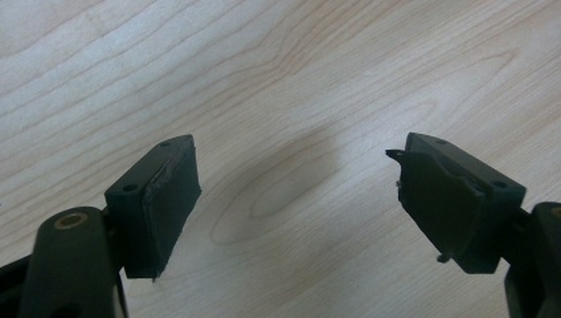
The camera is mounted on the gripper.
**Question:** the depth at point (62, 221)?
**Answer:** 68 millimetres

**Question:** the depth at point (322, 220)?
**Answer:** 139 millimetres

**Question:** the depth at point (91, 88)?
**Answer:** 122 millimetres

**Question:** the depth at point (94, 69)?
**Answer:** 121 millimetres

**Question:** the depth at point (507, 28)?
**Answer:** 141 millimetres

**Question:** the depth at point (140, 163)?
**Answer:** 82 millimetres

